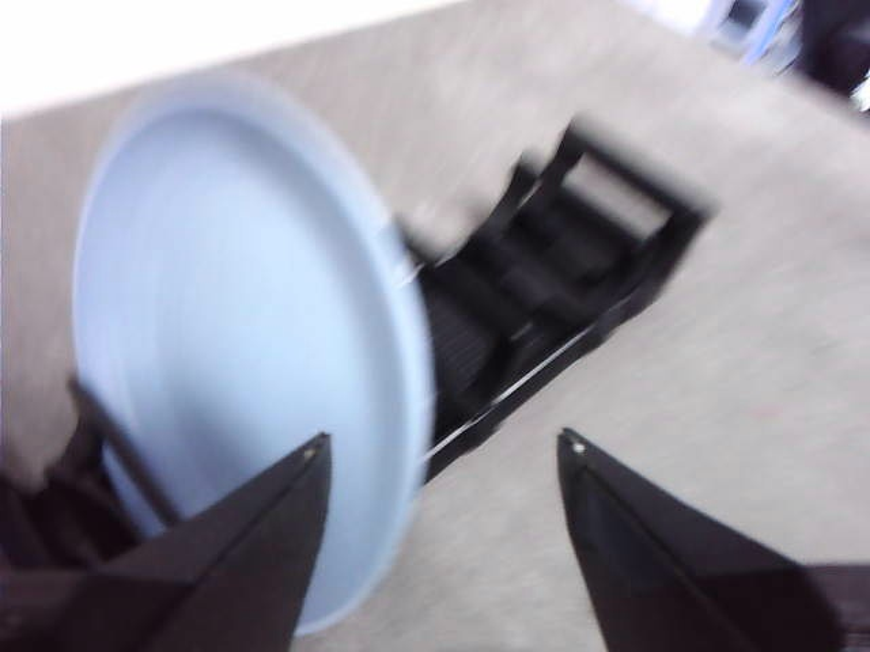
If the hand keeps moving straight where it points, how far until the fingertips are level with the plate near x=249, y=318? Measure in m. Reply in plain English.
Answer:
The forward offset of the plate near x=249, y=318 from the gripper's fingertips along the approach axis is 0.113 m.
Which way is the plate near x=249, y=318 from the fingertips, left or right, and how far? Measure in m. Reply in plain English.
Answer:
To line the gripper up with the plate near x=249, y=318, it needs to move 0.077 m to the left.
